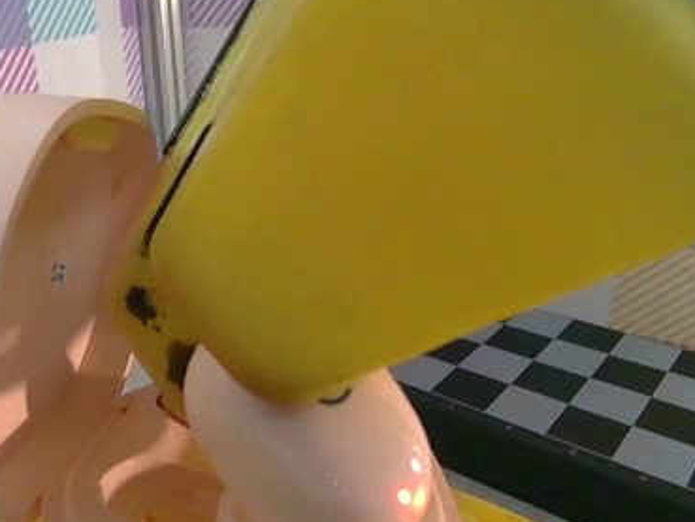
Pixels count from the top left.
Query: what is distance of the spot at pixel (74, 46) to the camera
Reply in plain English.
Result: The camera is 68 cm from the spot at pixel (74, 46).
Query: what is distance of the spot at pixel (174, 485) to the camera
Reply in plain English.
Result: The camera is 7 cm from the spot at pixel (174, 485).
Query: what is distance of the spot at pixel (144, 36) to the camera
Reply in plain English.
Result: The camera is 77 cm from the spot at pixel (144, 36).
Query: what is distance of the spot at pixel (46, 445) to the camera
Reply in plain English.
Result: The camera is 7 cm from the spot at pixel (46, 445).
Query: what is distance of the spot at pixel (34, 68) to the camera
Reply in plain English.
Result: The camera is 64 cm from the spot at pixel (34, 68).
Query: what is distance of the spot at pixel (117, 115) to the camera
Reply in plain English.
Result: The camera is 7 cm from the spot at pixel (117, 115).
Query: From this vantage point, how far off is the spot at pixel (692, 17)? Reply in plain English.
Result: That's 4 cm.
